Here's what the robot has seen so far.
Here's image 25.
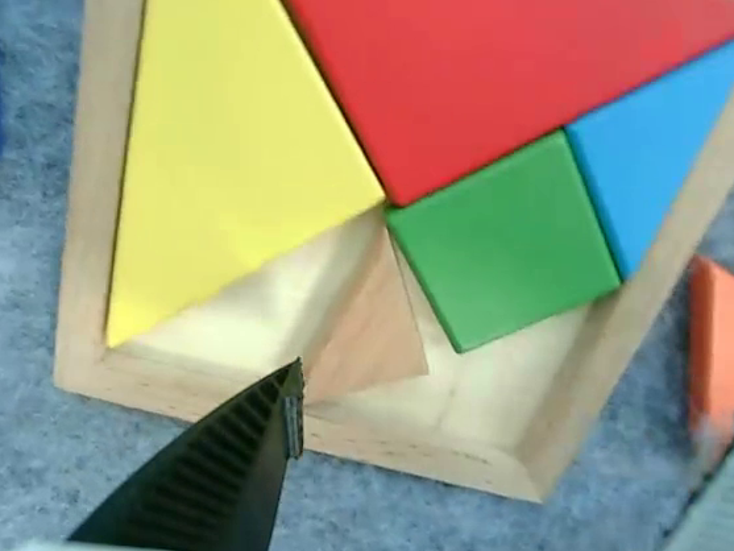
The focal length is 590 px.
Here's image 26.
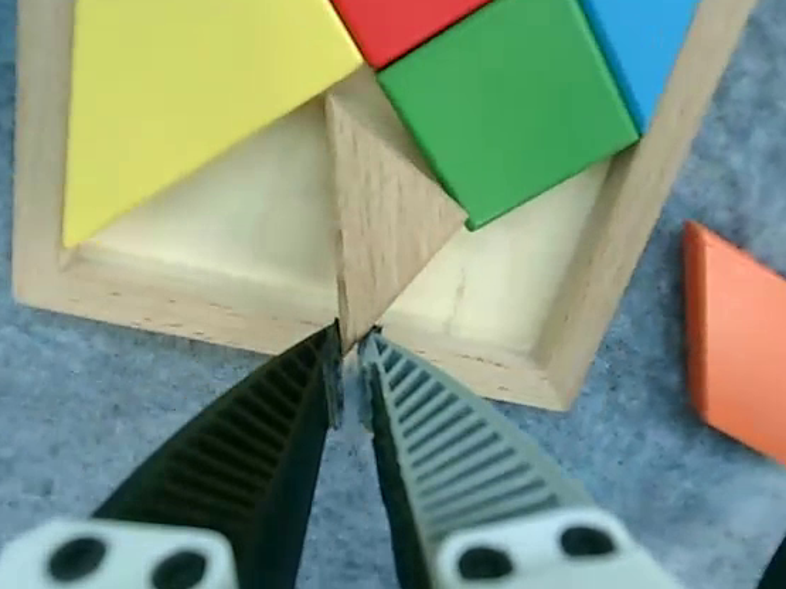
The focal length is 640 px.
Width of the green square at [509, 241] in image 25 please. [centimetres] 4 cm.
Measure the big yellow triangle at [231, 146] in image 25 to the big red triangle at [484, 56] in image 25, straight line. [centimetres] 5 cm.
